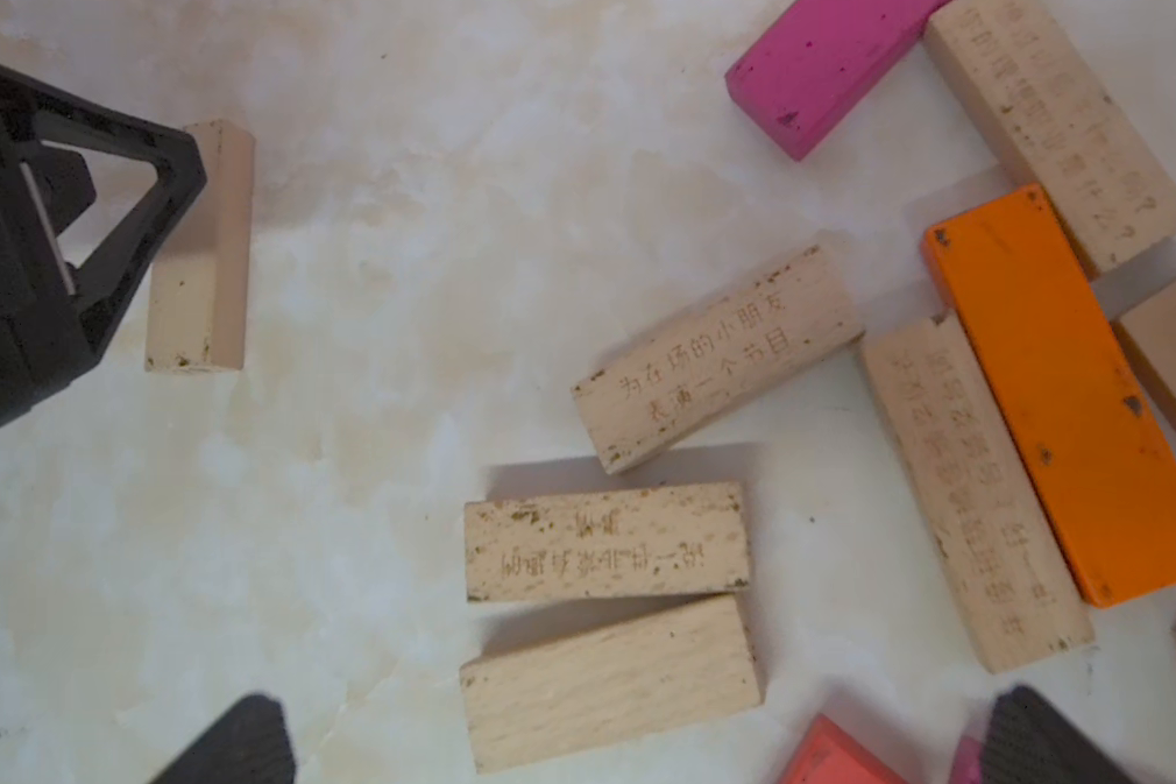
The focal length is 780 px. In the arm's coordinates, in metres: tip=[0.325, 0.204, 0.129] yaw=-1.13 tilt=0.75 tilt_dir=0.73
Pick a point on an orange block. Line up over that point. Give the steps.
Orange block: pixel (1133, 530)
Spot straight below the gripper: (733, 624)
Offset right in the picture ~ 0.090 m
Offset up in the picture ~ 0.023 m
Picture right, in the arm's axes = (cos(yaw), sin(yaw)) = (cos(-1.13), sin(-1.13)) = (0.427, -0.904)
Picture up, in the arm's axes = (-sin(yaw), cos(yaw)) = (0.904, 0.427)
Move = offset right * picture right + offset up * picture up = 0.090 * (0.427, -0.904) + 0.023 * (0.904, 0.427) = (0.059, -0.072) m
Target = tip + move = (0.325, 0.204) + (0.059, -0.072) = (0.384, 0.132) m
Distance to move = sqrt(0.059**2 + (-0.072)**2) = 0.093 m
Lined up before moving (within 0.02 m)? 0.093 >= 0.02, so no
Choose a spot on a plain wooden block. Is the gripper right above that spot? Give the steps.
Plain wooden block: pixel (737, 345)
Spot straight below the gripper: (733, 624)
Offset right in the picture ~ 0.003 m
Offset up in the picture ~ 0.064 m
Picture right, in the arm's axes = (cos(yaw), sin(yaw)) = (cos(-1.13), sin(-1.13)) = (0.427, -0.904)
Picture up, in the arm's axes = (-sin(yaw), cos(yaw)) = (0.904, 0.427)
Move = offset right * picture right + offset up * picture up = 0.003 * (0.427, -0.904) + 0.064 * (0.904, 0.427) = (0.059, 0.025) m
Target = tip + move = (0.325, 0.204) + (0.059, 0.025) = (0.384, 0.229) m
Distance to move = sqrt(0.059**2 + 0.025**2) = 0.064 m
Lined up (within 0.02 m)? 0.064 >= 0.02, so no
